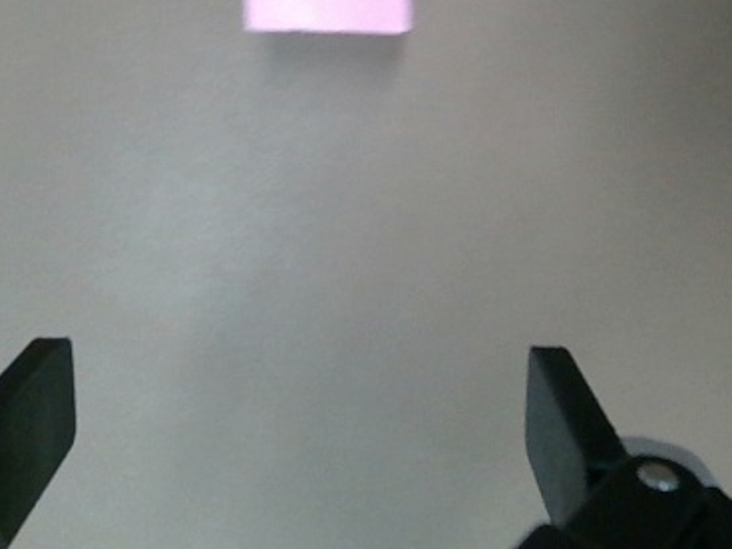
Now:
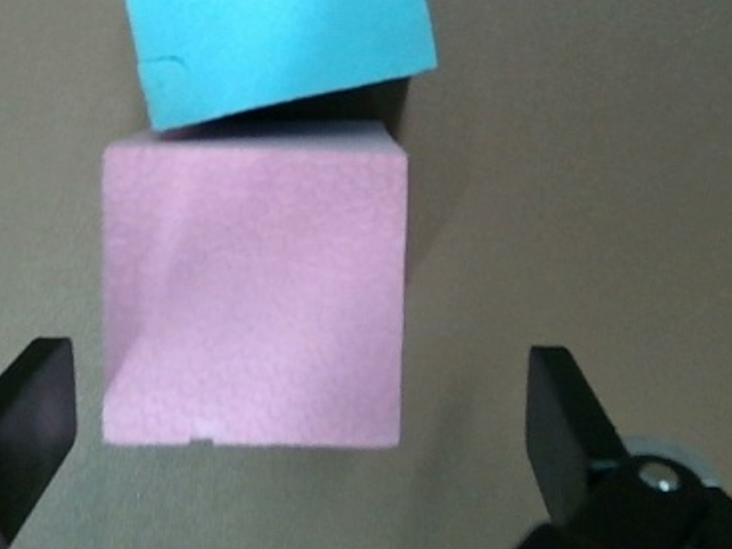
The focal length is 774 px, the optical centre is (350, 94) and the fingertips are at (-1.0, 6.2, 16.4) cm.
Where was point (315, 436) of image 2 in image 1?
[363, 23]
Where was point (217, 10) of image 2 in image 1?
out of view
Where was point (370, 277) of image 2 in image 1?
out of view
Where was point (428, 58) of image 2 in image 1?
out of view
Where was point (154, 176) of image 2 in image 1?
out of view
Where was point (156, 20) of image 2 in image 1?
out of view
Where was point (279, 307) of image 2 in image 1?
out of view
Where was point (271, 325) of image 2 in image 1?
out of view
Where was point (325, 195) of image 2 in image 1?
out of view
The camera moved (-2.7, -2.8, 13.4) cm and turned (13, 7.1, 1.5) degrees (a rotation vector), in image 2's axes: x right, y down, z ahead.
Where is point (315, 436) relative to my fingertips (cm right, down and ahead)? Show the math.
Match in image 1: (363, 23)
Lens distortion: small
Corrected for the turn = (363, 23) rotated by (-13, -7.1, -1.5) degrees = (267, 201)
Shift in y = 201 - 436 = -235 px
Pixels from centre = 201 - 94 = 107 px
Depth = (focal length * move down - pixels from centre * move ahead) / shift = (774 * (-2.8) - 107 * 13.4) / (-235) = (-2167.2 - 1433.8) / (-235) = -3601 / (-235) = 15.3 cm
Right of the camera = (x - centre x) * depth / focal length = (315 - 350) * 15.3 / 774 = -0.7 cm
Down from the camera = (y - centre y) * depth / focal length = (436 - 94) * 15.3 / 774 = 6.8 cm
From the fingertips = (right, down, depth) - fingertips = (-0.7, 6.8, 15.3) - (-1.0, 6.2, 16.4) = (0.3, 0.6, -1.1) cm
Between the fingers? yes
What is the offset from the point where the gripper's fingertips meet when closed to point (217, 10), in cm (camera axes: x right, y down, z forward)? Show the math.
Match in image 1: out of view, so can't triangulate
Estimated depth: about 15.3 cm
Right of the camera = (x - centre x) * depth / focal length = (217 - 350) * 15.3 / 774 = -2.6 cm
Down from the camera = (y - centre y) * depth / focal length = (10 - 94) * 15.3 / 774 = -1.7 cm
From the fingertips = (right, down, depth) - fingertips = (-2.6, -1.7, 15.3) - (-1.0, 6.2, 16.4) = (-1.6, -7.9, -1.1) cm
Between the fingers? no
